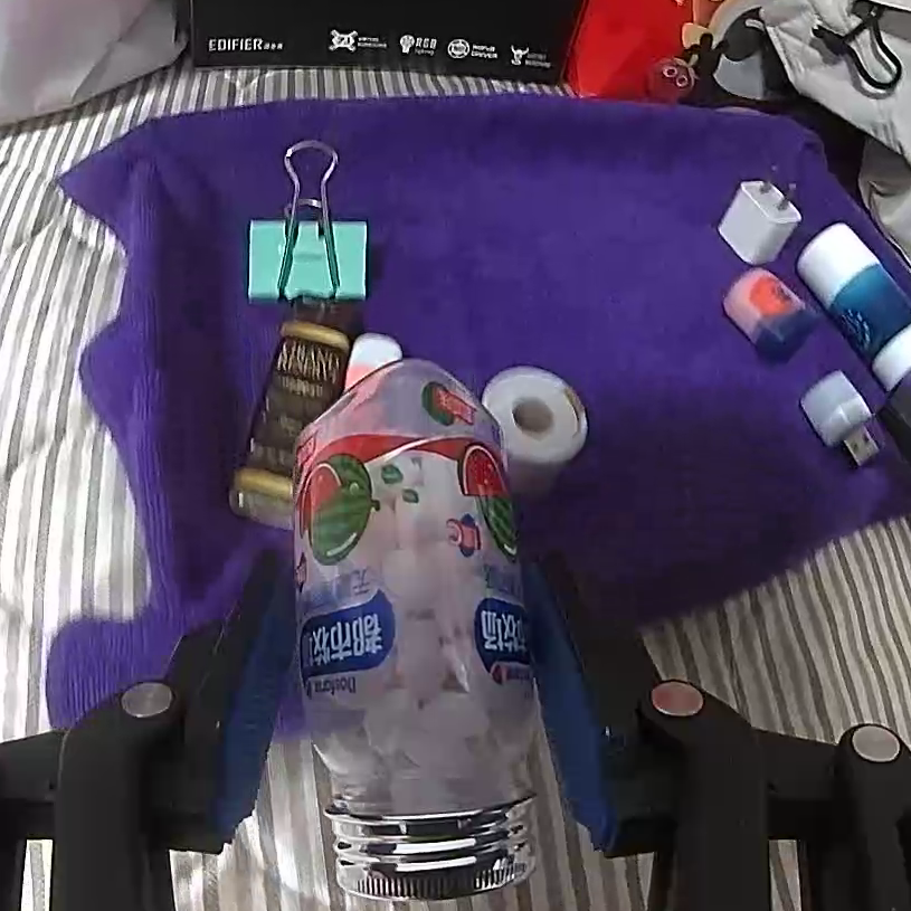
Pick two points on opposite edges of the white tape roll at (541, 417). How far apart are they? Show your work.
Actual size ≈ 3.3 cm
Opposite edges: (522, 367), (556, 477)
Size in pixels = √((556 − 522)² + (477 − 367)²) = 115 px
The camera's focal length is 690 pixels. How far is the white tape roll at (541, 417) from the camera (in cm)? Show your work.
Depth = focal length × actual size / size in pixels = 690 × 3.3 / 115 = 19.8 cm
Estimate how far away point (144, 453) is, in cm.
16.2
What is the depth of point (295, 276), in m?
0.23
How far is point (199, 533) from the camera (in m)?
0.16
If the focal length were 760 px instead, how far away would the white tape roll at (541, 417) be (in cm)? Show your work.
Depth = focal length × actual size / size in pixels = 760 × 3.3 / 115 = 21.8 cm
